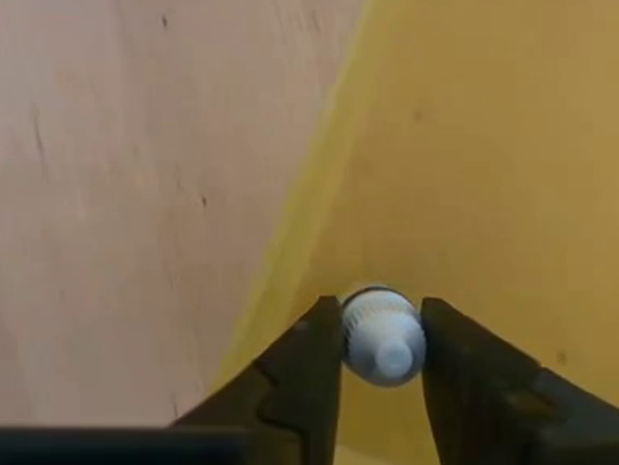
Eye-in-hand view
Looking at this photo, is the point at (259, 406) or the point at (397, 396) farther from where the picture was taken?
The point at (397, 396).
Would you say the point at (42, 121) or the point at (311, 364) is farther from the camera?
The point at (42, 121).
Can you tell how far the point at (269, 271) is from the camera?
134 mm.
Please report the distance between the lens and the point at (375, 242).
134 mm.
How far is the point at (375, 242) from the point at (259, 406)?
78 mm.
